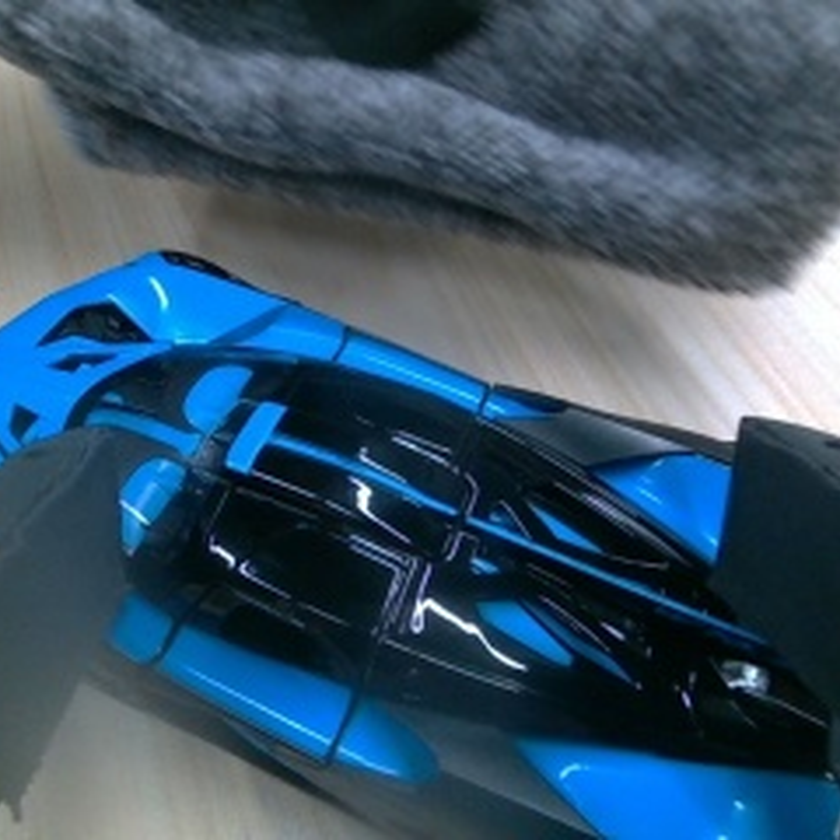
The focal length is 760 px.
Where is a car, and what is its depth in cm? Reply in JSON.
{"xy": [421, 617], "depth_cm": 8.3}
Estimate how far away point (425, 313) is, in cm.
16.1
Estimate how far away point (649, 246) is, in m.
0.118
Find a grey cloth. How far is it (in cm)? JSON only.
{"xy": [645, 131], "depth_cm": 11.3}
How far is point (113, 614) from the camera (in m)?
0.085
